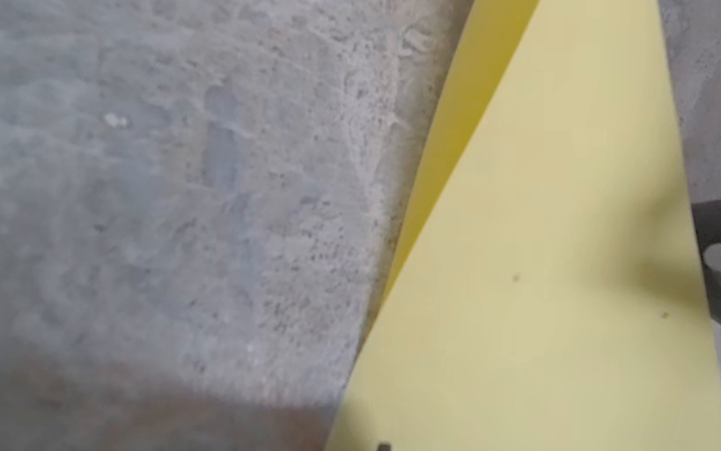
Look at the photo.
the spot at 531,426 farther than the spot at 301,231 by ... 3 cm
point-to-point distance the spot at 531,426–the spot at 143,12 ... 10 cm
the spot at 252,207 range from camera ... 8 cm
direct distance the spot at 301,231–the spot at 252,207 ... 1 cm
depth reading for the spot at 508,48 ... 10 cm
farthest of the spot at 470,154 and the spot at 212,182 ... the spot at 470,154
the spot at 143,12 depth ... 7 cm
